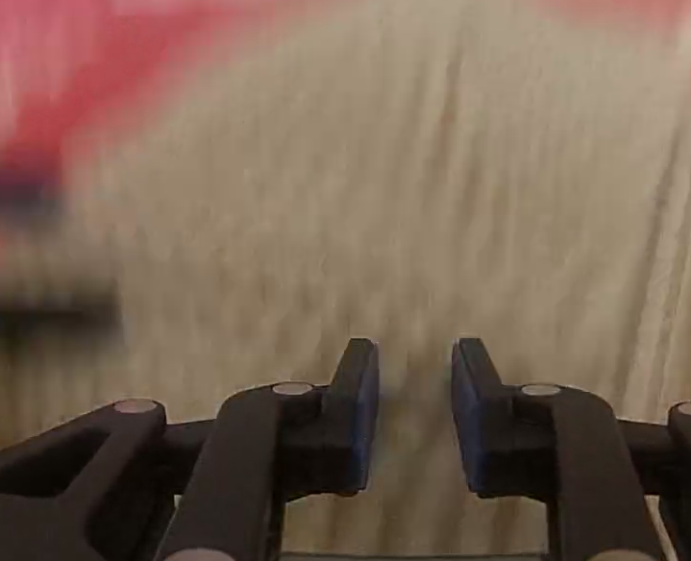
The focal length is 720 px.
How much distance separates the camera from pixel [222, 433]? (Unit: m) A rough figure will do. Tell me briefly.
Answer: Pixel [222, 433] is at a depth of 0.08 m.
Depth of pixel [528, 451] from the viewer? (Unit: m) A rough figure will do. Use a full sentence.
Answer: Seen from the camera, pixel [528, 451] lies at a depth of 0.09 m.
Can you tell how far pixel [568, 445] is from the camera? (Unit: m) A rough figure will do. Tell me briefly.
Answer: Pixel [568, 445] lies at roughly 0.08 m from the camera.
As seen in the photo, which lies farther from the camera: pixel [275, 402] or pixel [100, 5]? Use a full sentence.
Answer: Of pixel [275, 402] and pixel [100, 5], the camera is farther from pixel [100, 5].
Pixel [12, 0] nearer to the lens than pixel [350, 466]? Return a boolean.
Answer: False
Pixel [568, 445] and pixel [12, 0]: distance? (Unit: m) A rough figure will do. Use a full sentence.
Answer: The segment joining pixel [568, 445] and pixel [12, 0] has a length of 0.86 m.
